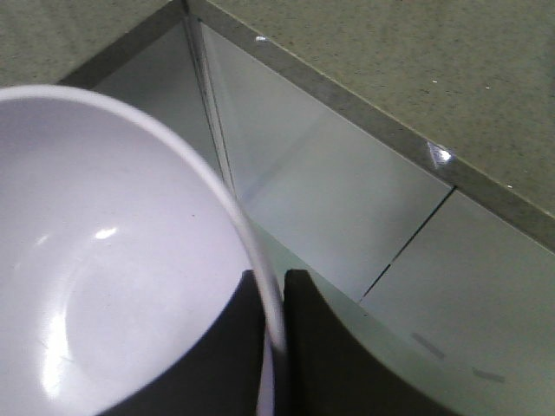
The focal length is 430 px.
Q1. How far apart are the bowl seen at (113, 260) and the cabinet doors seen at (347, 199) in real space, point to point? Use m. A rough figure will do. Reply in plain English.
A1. The distance from the bowl seen at (113, 260) to the cabinet doors seen at (347, 199) is 0.54 metres.

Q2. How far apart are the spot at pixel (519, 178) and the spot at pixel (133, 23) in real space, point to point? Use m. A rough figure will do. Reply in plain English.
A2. The distance from the spot at pixel (519, 178) to the spot at pixel (133, 23) is 0.46 metres.

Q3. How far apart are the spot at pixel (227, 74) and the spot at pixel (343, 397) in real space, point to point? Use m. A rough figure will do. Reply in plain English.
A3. The distance from the spot at pixel (227, 74) to the spot at pixel (343, 397) is 0.61 metres.

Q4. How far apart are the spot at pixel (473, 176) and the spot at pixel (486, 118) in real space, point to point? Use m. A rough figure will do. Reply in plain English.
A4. The distance from the spot at pixel (473, 176) to the spot at pixel (486, 118) is 0.06 metres.

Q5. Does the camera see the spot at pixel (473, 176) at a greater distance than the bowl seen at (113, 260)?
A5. yes

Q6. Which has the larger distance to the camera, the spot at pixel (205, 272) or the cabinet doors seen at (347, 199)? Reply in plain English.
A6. Of the spot at pixel (205, 272) and the cabinet doors seen at (347, 199), the one sitting further away is the cabinet doors seen at (347, 199).

